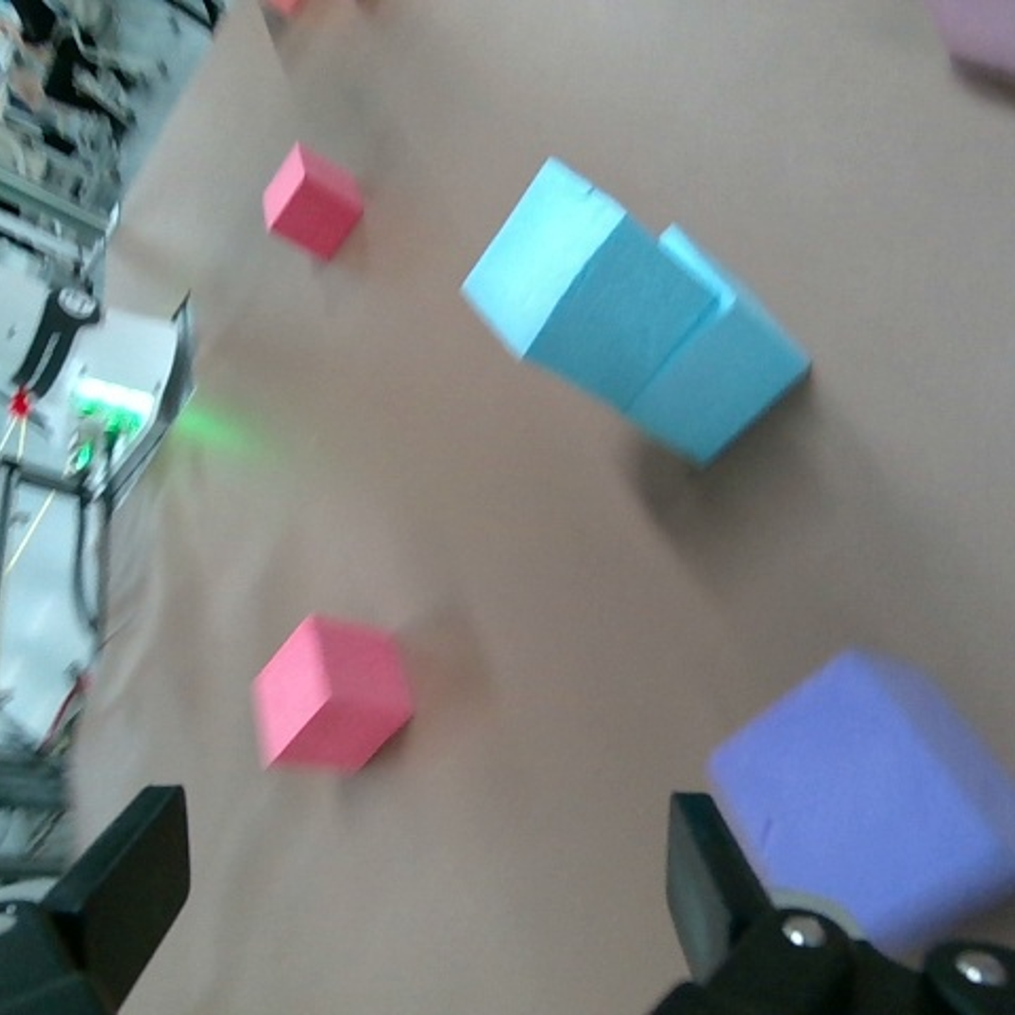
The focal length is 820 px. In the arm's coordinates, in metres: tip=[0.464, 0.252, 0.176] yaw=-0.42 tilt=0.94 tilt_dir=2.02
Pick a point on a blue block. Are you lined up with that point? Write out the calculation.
Blue block: at (576, 286)
Spot straight below the gripper: (846, 832)
Error right in the image ≈ -0.009 m
Error up in the image ≈ 0.178 m
Image right, in the arm's axes = (cos(yaw), sin(yaw)) = (cos(-0.42), sin(-0.42)) = (0.913, -0.408)
Image up, in the arm's axes = (-sin(yaw), cos(yaw)) = (0.408, 0.913)
Move = error right × image right + error up × image up = -0.009 × (0.913, -0.408) + 0.178 × (0.408, 0.913) = (0.064, 0.166) m
Target = tip + move = (0.464, 0.252) + (0.064, 0.166) = (0.528, 0.418) m
Distance to move = √(0.064² + 0.166²) = 0.178 m
Lined up (within 0.02 m)? 0.178 ≥ 0.02, so no
